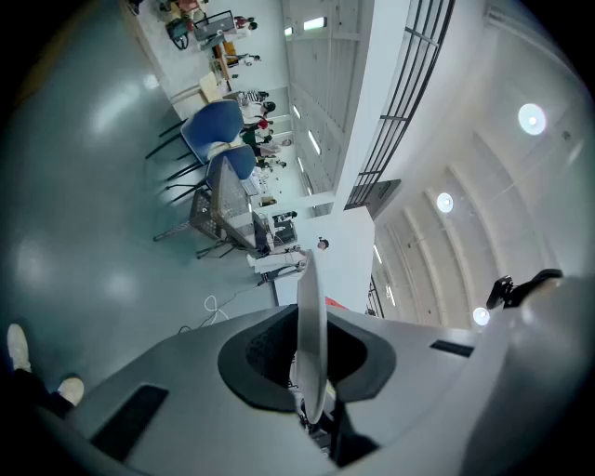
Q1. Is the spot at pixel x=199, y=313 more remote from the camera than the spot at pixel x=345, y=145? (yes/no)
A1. No

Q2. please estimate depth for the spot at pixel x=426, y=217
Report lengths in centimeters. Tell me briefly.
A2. About 437 centimeters.

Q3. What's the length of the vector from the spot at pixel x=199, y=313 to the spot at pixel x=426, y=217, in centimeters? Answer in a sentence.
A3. The distance is about 694 centimeters.

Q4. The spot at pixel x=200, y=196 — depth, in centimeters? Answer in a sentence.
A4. That's 106 centimeters.

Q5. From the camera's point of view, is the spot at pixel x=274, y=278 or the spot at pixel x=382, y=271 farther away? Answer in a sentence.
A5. It's the spot at pixel x=382, y=271.

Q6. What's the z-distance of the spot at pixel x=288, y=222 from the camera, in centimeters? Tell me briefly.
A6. About 360 centimeters.

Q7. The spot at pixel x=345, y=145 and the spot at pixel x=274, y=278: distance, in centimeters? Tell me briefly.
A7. approx 321 centimeters

